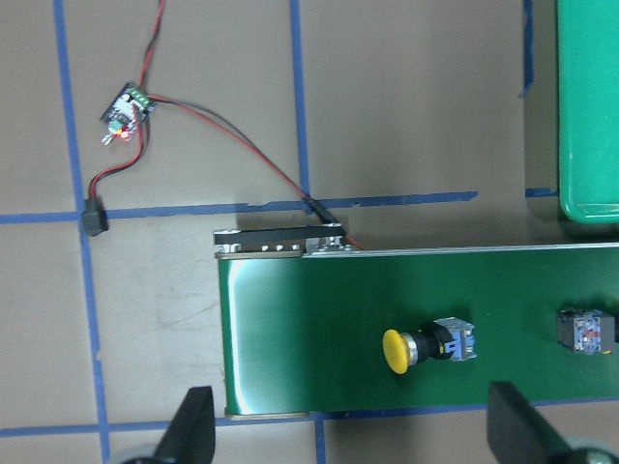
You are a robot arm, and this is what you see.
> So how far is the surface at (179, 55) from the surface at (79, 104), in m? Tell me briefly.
0.115 m
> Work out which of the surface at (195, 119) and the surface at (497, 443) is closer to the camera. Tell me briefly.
Going with the surface at (497, 443).
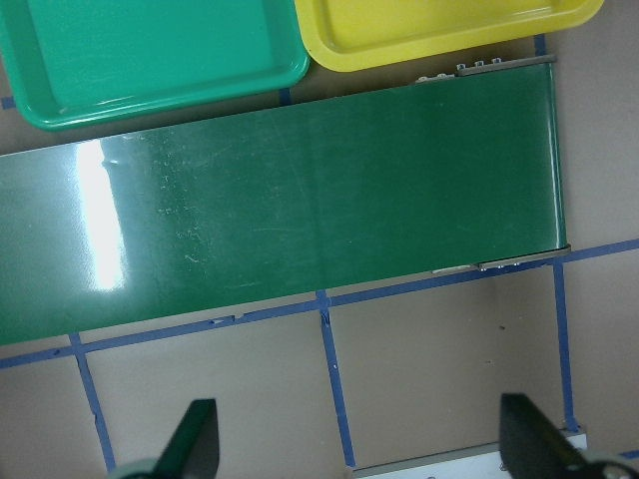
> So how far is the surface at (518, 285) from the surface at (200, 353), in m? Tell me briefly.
0.322 m
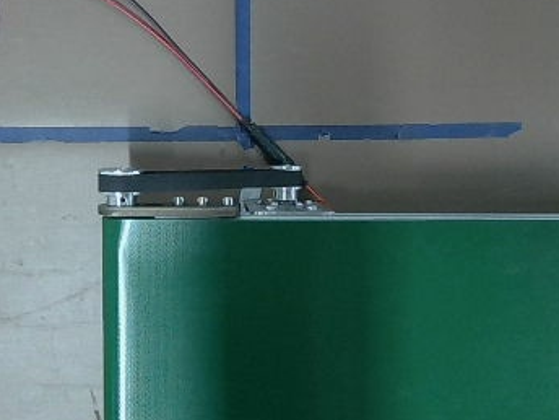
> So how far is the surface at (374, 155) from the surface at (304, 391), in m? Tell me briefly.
0.163 m
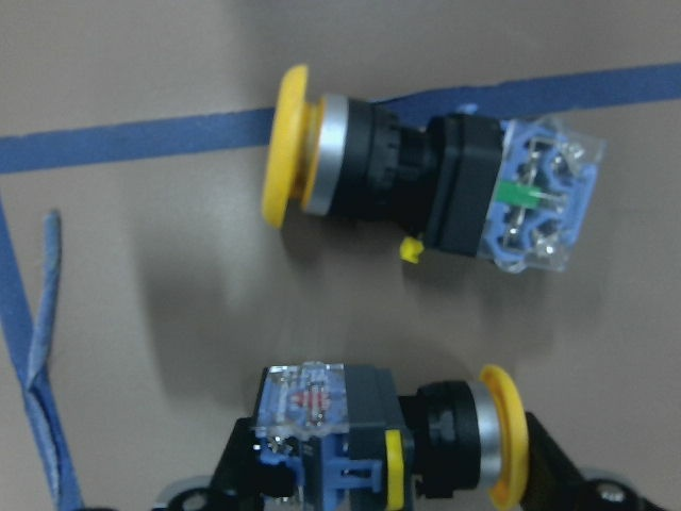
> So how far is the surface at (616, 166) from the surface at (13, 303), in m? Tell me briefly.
0.185 m
